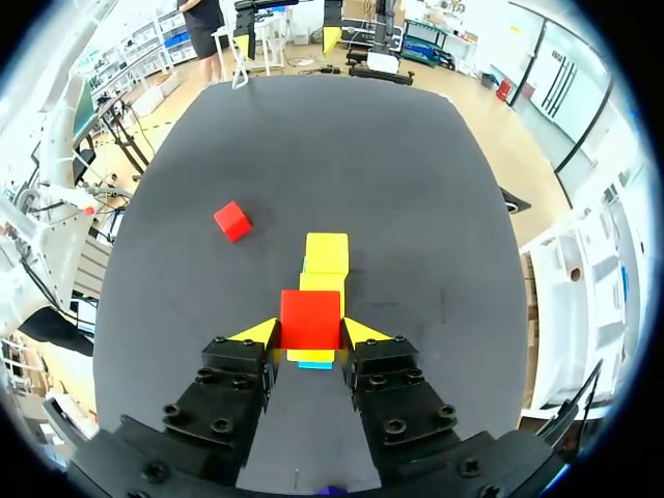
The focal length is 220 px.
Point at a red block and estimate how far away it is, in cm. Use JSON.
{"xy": [309, 321], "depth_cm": 10.8}
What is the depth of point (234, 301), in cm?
22.3
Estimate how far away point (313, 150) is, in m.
0.312
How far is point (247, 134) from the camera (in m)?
0.334
